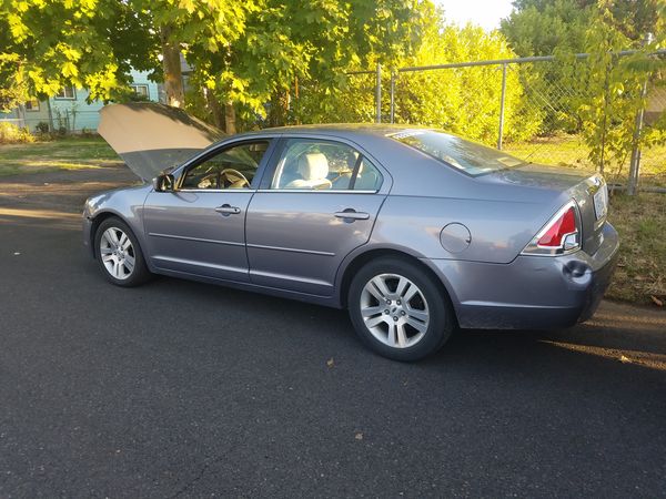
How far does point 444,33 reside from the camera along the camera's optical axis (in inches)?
486

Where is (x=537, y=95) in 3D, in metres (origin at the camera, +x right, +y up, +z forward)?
(3.31, 2.49, 9.19)

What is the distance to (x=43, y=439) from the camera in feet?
9.67

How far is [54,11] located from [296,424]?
22.6ft

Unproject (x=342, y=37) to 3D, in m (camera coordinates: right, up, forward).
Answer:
(0.13, 2.91, 7.76)

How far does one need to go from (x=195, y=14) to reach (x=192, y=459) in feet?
19.2

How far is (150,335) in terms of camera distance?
14.2ft

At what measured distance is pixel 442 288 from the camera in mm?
3613

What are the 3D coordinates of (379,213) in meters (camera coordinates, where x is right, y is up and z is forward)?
(0.31, 0.24, 3.77)

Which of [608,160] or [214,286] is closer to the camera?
[214,286]

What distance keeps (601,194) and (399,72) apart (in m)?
6.04

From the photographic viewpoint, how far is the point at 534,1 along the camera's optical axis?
2870cm

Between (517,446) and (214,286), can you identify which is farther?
(214,286)

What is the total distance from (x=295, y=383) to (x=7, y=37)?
7661mm

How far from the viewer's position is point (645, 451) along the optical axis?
278 centimetres

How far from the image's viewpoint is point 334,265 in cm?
400

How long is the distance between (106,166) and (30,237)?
9142 millimetres

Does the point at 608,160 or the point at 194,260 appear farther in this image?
the point at 608,160

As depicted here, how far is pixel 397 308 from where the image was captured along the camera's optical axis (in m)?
3.79

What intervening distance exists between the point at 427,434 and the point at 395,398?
0.40 metres

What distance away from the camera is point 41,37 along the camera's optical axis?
762 cm

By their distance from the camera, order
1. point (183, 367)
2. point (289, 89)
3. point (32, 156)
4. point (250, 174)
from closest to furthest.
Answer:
1. point (183, 367)
2. point (250, 174)
3. point (289, 89)
4. point (32, 156)

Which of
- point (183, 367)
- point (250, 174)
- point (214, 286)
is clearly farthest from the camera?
point (214, 286)
